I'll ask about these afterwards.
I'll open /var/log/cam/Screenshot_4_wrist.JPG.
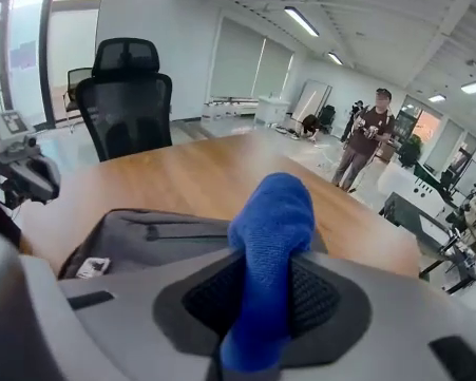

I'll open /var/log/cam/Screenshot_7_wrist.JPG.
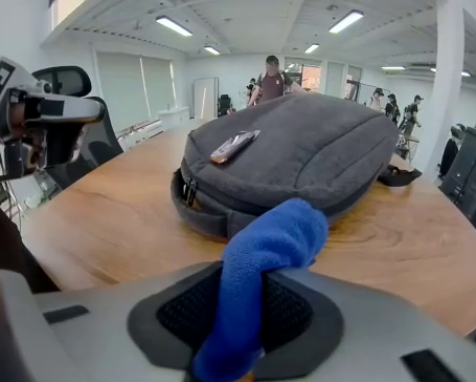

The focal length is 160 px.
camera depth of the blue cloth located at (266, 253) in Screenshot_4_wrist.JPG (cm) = 9.4
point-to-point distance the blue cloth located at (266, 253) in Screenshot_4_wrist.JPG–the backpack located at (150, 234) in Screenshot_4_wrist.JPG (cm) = 18.4
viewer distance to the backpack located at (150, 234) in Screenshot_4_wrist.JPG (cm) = 21.3
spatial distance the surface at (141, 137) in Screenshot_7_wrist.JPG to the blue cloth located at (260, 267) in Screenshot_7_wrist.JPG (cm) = 485.2
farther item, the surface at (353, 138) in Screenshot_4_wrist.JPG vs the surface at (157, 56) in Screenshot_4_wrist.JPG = surface at (353, 138) in Screenshot_4_wrist.JPG
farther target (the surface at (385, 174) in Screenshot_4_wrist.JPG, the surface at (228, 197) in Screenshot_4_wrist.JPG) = surface at (385, 174) in Screenshot_4_wrist.JPG
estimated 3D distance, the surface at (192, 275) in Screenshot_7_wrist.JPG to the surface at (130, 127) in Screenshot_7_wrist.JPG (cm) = 496.0
